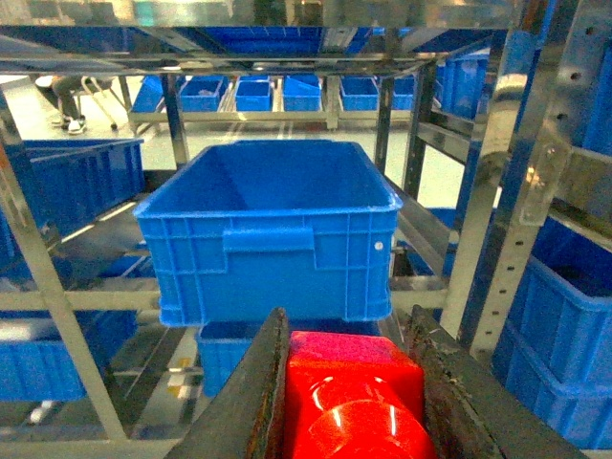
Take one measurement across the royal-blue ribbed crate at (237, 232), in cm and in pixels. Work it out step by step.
Physical size ≈ 30.3 cm
Edge pixels: (143, 235), (394, 228)
Size in pixels = √((394 − 143)² + (235 − 228)²) = 251 px
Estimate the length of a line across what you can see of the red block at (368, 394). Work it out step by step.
Physical size ≈ 2.9 cm
Edge pixels: (286, 394), (422, 394)
Size in pixels = 422 − 286 = 136 px
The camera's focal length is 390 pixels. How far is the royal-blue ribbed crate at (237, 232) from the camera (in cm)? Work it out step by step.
Distance = focal length × physical size ÷ size in pixels = 390 × 30.3 ÷ 251 = 47.1 cm
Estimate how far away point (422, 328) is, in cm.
8.2
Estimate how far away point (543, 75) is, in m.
0.503
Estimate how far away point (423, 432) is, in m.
0.068
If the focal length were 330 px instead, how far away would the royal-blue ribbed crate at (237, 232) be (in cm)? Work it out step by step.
Distance = focal length × physical size ÷ size in pixels = 330 × 30.3 ÷ 251 = 39.8 cm
